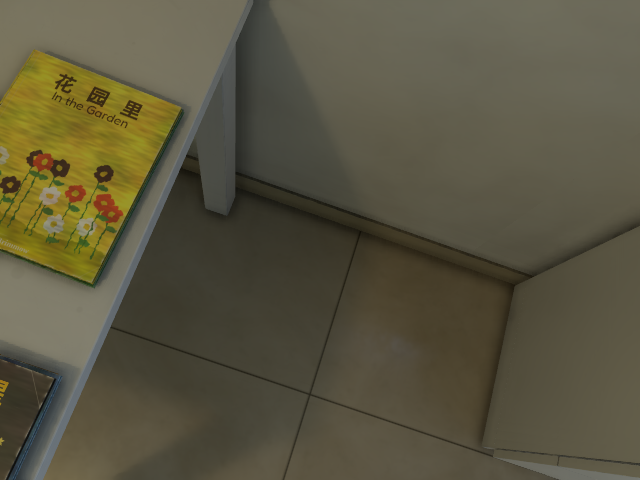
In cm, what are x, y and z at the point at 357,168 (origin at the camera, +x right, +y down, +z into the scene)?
(7.9, -15.0, 121.4)

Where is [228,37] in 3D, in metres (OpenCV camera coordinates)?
(-0.120, -0.265, 0.759)

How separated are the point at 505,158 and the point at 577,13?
351mm

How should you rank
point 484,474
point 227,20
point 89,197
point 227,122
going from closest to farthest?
point 89,197
point 227,20
point 227,122
point 484,474

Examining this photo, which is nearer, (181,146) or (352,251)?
(181,146)

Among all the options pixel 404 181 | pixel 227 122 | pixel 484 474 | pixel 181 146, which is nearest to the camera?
pixel 181 146

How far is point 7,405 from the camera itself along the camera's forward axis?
0.569 m

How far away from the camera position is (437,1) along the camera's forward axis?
2.398 feet

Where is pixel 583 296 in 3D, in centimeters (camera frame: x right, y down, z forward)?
(52.9, 11.3, 116.3)

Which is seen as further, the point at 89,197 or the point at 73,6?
the point at 73,6

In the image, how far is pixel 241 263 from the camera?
4.725 ft

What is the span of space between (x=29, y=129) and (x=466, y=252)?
1.061m

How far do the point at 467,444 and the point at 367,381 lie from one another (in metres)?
0.281

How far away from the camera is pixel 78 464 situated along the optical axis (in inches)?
49.53

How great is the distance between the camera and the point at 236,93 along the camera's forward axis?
1086mm

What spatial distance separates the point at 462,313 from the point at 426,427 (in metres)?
0.299

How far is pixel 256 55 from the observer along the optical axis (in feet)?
3.136

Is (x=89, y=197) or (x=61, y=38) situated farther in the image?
(x=61, y=38)

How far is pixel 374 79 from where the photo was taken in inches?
36.13

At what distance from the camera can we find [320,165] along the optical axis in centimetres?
125.4

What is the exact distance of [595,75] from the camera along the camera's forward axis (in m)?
0.764

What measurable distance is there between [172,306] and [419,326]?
61.0 centimetres

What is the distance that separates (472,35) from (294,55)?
291 millimetres
